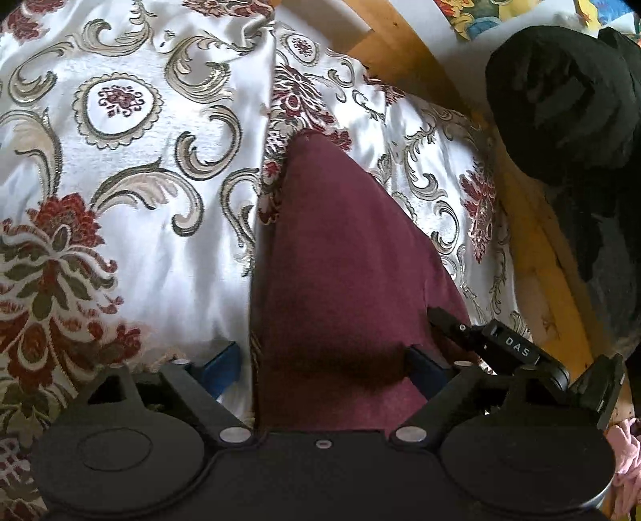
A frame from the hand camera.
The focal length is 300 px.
Can you tell how far pixel (x=85, y=309) is from the camera, in centimetres? Format: JSON Answer: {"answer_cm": 10.4}
State how much farther from the camera pixel (x=514, y=291) is than pixel (x=312, y=343). Give it in centimetres. Format: JSON Answer: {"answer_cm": 27.7}
Work out how much farther pixel (x=510, y=166) lies from the camera than pixel (x=265, y=218) does. Give it in centimetres. Format: JSON Answer: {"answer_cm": 31.4}
What's the 3D distance pixel (x=85, y=309) to pixel (x=116, y=108), in centimetres? Format: JSON Answer: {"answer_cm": 12.4}
Distance of pixel (x=514, y=291) relative to pixel (x=510, y=166), in centimetres? Format: JSON Answer: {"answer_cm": 28.5}
